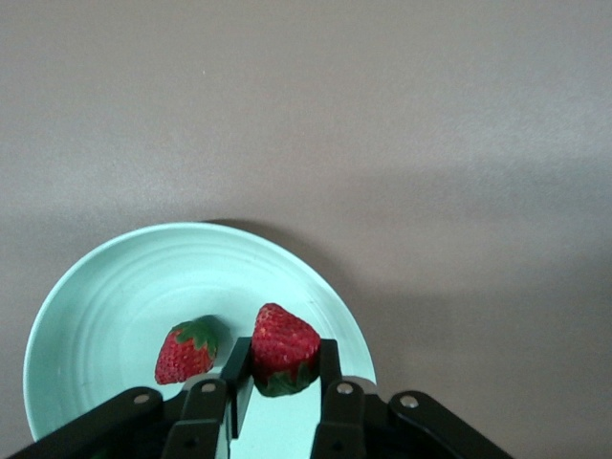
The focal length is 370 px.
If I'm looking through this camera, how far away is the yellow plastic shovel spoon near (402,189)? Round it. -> I don't see any yellow plastic shovel spoon in this image.
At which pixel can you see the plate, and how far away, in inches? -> (115,306), 9 inches
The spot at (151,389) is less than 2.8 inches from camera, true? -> nope
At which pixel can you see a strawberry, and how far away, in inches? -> (283,348), 6 inches
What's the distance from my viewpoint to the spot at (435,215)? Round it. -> I'd say 8 inches.
